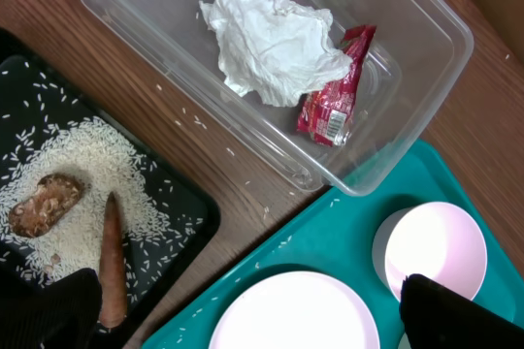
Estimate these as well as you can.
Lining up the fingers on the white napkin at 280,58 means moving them 3cm to the right and 4cm up.
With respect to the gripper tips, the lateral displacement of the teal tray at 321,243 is 8cm to the right.
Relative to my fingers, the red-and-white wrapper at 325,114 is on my right.
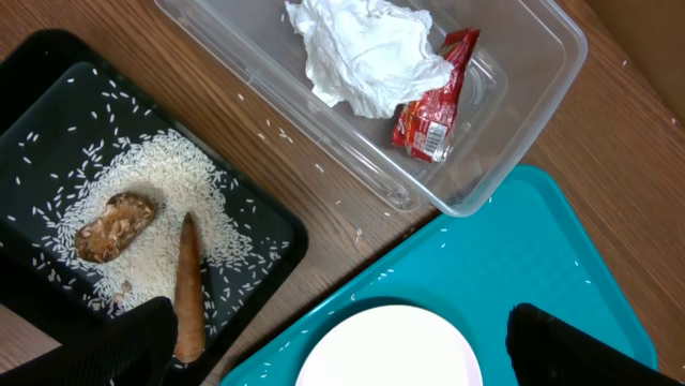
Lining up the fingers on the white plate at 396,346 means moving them 5cm to the right and 21cm down.
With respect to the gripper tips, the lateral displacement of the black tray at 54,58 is 24cm to the left.
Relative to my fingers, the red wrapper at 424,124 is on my right.
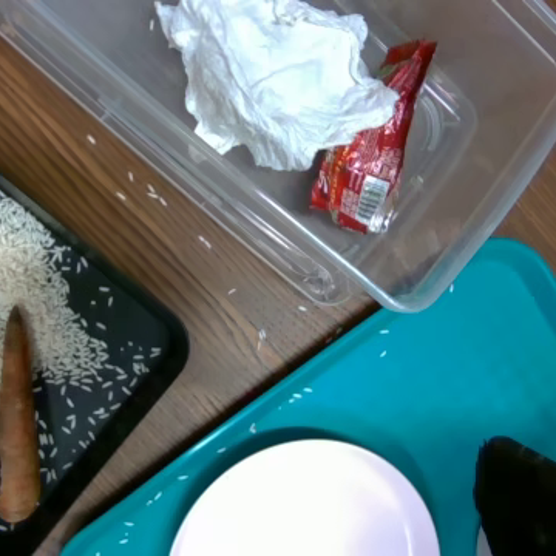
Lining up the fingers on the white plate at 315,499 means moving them 5cm to the right and 21cm down.
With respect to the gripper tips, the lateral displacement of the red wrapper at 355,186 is 8cm to the right.
